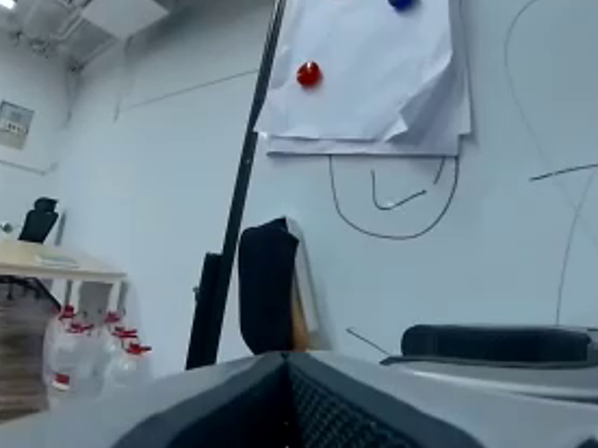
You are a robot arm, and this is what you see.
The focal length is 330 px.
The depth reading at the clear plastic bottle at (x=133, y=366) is 145 centimeters.
